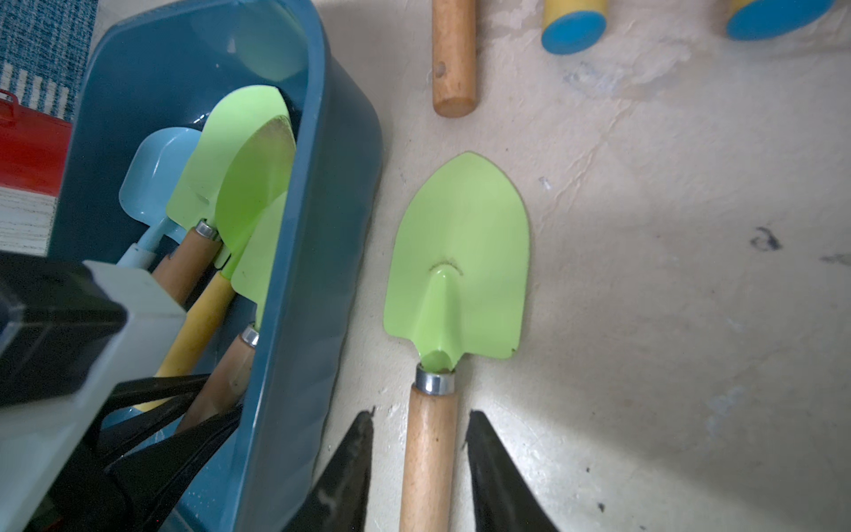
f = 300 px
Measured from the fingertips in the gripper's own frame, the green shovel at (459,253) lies 1.8 centimetres right, 2.7 centimetres up and 7.0 centimetres forward.
